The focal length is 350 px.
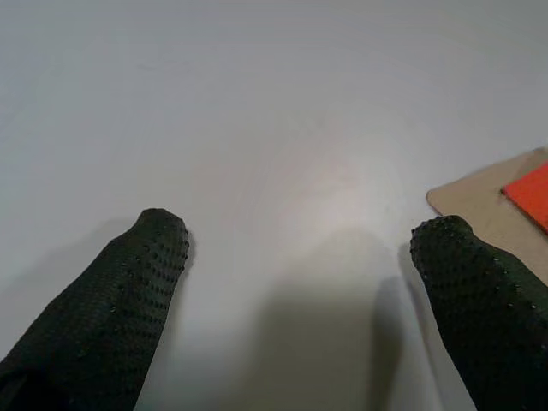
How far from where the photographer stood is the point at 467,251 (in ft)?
0.25
